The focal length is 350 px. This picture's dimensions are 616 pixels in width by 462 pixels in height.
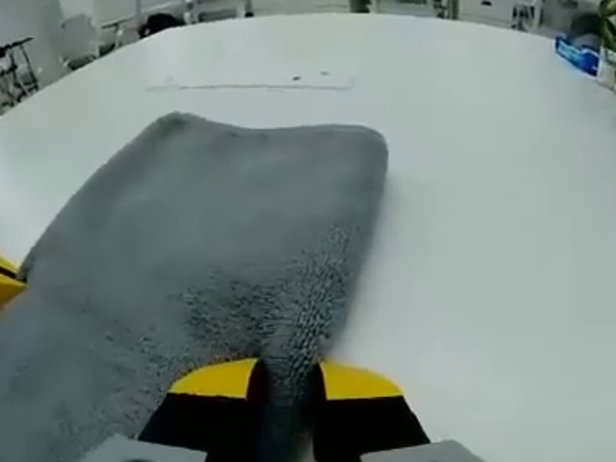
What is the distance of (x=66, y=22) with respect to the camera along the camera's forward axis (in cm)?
236.4

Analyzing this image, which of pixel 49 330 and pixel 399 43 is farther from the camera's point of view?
pixel 399 43

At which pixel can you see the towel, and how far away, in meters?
[177,253], 0.155 meters

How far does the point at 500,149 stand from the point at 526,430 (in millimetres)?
210

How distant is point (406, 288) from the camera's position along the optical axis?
156 millimetres

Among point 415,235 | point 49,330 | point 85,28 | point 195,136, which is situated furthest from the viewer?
point 85,28

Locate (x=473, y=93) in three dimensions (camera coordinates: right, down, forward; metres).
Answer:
(0.182, -0.144, 0.324)

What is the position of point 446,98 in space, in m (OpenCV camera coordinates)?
(0.144, -0.131, 0.315)

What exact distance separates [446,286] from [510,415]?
6.9cm

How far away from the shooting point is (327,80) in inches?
14.23

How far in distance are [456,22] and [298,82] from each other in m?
0.624

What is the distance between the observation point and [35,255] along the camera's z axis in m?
0.159

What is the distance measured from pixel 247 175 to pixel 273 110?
14.1 cm

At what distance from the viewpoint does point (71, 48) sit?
2.485 metres

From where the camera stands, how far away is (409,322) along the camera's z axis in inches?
5.60

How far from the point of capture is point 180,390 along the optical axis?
0.274 feet

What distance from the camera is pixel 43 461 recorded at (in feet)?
0.259

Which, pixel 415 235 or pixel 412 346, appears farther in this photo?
pixel 415 235
